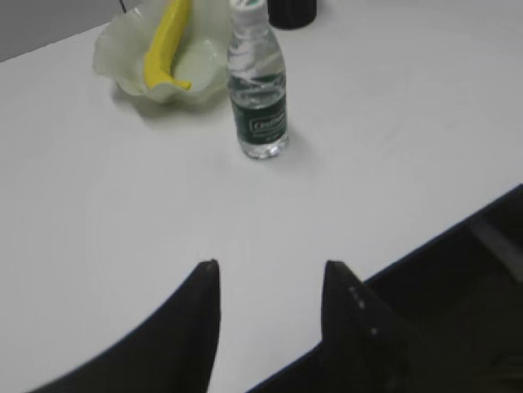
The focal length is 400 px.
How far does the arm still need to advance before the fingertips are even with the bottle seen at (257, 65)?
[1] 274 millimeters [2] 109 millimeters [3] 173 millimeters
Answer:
[1]
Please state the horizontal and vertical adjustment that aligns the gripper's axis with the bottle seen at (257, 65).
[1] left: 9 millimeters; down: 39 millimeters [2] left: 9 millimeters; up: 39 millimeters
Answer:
[2]
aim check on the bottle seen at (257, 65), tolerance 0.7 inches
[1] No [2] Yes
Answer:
[1]
